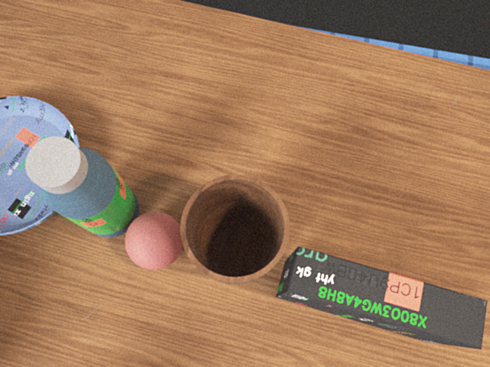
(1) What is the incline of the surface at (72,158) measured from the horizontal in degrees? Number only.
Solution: 0
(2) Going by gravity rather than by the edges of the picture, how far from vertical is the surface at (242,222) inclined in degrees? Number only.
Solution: 14
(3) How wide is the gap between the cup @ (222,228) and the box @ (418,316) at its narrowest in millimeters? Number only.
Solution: 8
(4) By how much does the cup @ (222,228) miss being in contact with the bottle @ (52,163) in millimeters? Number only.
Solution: 51
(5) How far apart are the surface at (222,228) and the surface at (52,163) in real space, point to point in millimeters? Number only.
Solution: 143
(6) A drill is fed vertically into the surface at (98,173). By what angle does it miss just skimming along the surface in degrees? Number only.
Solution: 22
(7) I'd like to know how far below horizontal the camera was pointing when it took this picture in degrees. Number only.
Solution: 73
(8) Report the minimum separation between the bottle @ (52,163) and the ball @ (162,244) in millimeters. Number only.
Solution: 5
